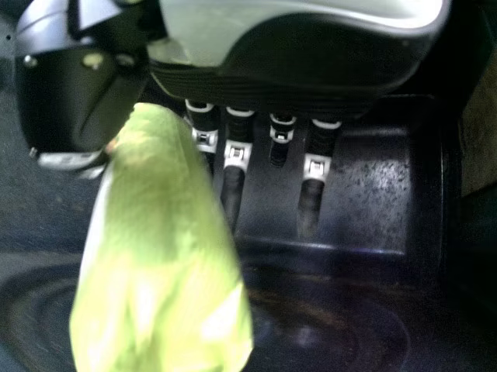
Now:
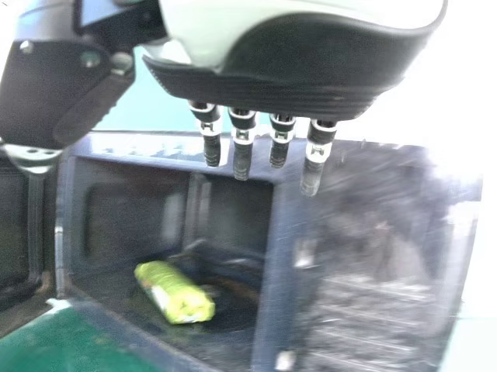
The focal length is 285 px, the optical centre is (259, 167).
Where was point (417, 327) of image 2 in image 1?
out of view
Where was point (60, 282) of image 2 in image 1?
out of view
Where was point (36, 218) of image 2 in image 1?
out of view
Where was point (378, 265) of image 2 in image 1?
out of view
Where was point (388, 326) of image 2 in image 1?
out of view
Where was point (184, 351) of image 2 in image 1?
out of view
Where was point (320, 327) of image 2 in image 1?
out of view
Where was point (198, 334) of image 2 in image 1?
out of view
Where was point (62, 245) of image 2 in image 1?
out of view
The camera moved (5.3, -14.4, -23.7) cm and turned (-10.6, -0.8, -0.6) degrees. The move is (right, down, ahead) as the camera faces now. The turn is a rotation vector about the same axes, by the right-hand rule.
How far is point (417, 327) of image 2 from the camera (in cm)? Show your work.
Same point in image 1: out of view, so can't triangulate
Estimated depth ≈ 13.3 cm
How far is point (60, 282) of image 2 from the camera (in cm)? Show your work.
Same point in image 1: out of view, so can't triangulate
Estimated depth ≈ 33.3 cm
